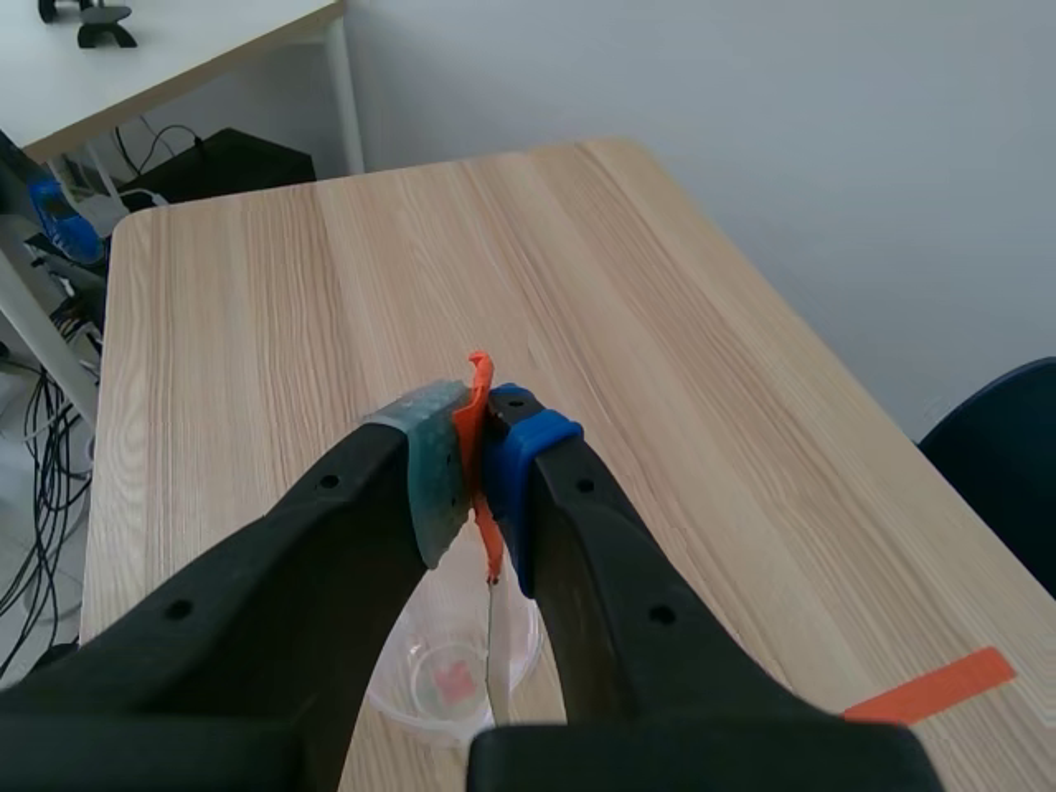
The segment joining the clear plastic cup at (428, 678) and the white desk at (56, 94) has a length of 96.0 centimetres.
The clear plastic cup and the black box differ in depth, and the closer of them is the clear plastic cup.
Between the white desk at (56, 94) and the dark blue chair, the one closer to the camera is the dark blue chair.
